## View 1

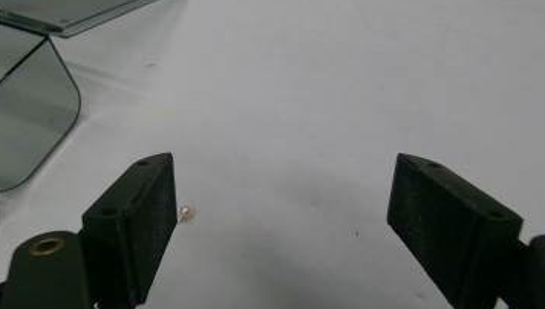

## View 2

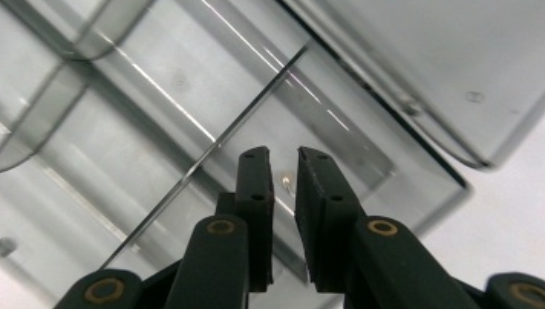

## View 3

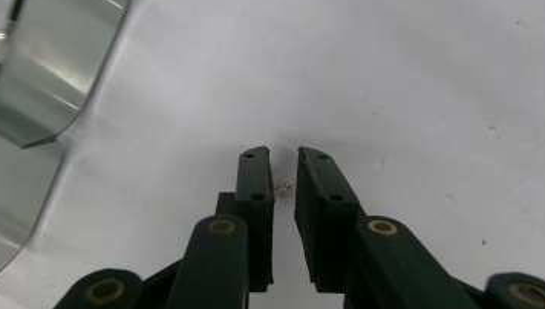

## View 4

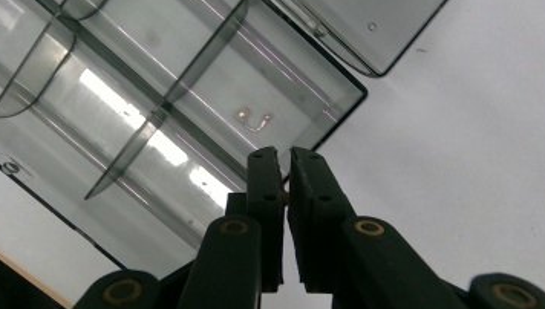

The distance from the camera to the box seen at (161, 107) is 6.6 inches.
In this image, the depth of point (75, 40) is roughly 6.4 inches.
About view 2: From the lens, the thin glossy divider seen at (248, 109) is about 5.3 inches away.
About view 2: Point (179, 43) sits 5.2 inches from the camera.
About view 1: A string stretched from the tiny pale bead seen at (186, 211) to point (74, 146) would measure 2.7 inches.
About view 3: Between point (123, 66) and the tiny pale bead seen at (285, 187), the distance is 2.8 inches.
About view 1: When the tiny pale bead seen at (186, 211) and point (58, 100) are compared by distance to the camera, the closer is the tiny pale bead seen at (186, 211).
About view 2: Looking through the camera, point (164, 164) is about 5.6 inches away.
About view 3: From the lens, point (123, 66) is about 4.4 inches away.
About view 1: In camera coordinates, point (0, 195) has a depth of 5.6 inches.
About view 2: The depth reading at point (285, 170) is 5.5 inches.
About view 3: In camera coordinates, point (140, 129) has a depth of 4.6 inches.
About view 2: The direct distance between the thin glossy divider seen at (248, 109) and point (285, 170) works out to 1.2 inches.
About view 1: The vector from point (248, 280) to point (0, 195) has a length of 4.6 inches.
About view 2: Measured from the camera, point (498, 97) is 5.2 inches away.
